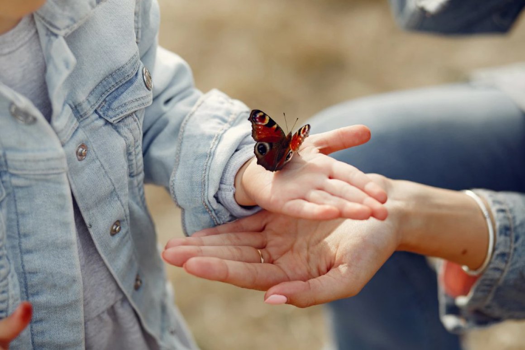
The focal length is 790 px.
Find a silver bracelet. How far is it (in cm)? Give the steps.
Position in the image: (491, 235)
Endpoints: (477, 195), (481, 271)
Apparent size = √((481 - 477)² + (271 - 195)²) = 76 px
Physical size ≈ 5.3 cm
Depth = focal length · physical size / apparent size = 790 · 5.3 / 76 = 55.1 cm
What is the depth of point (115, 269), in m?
0.483
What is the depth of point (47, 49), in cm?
43.6
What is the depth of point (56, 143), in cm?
43.3
